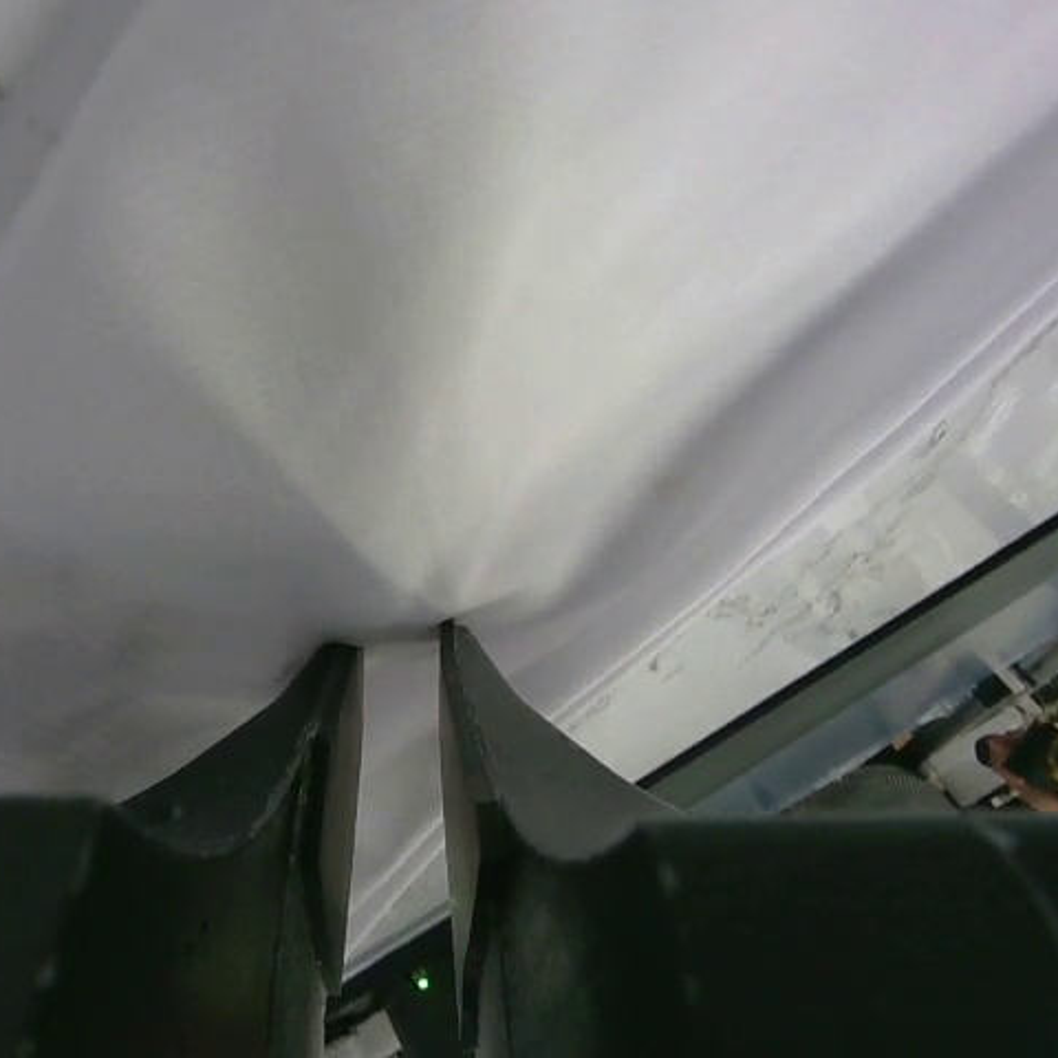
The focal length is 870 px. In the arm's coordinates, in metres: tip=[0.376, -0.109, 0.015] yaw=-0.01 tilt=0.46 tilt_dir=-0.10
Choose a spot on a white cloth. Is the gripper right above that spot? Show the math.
White cloth: pixel (307, 320)
Spot straight below the gripper: (384, 621)
Error right in the image ≈ -0.008 m
Error up in the image ≈ 0.070 m
Image right, in the arm's axes = (cos(yaw), sin(yaw)) = (cos(-0.01), sin(-0.01)) = (1.000, -0.010)
Image up, in the arm's axes = (-sin(yaw), cos(yaw)) = (0.010, 1.000)
Move = error right × image right + error up × image up = -0.008 × (1.000, -0.010) + 0.070 × (0.010, 1.000) = (-0.007, 0.070) m
Target = tip + move = (0.376, -0.109) + (-0.007, 0.070) = (0.369, -0.039) m
Length of the move = √((-0.007)² + 0.070²) = 0.070 m
Lined up (within 0.02 m)? 0.070 ≥ 0.02, so no
